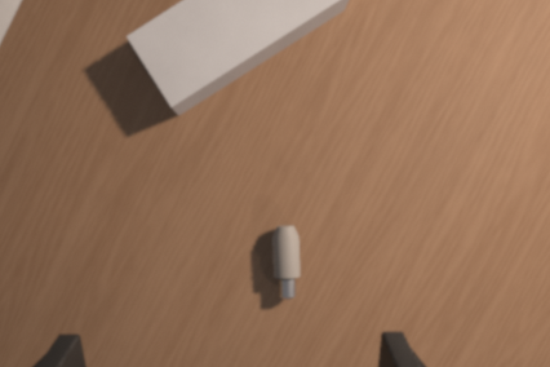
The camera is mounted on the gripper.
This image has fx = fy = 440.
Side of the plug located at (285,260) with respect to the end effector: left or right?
Right.

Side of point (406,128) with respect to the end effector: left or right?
Right.

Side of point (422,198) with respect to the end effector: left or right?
Right.

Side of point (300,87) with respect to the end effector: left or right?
Right.

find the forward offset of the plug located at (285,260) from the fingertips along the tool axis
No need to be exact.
Approx. 5 in.

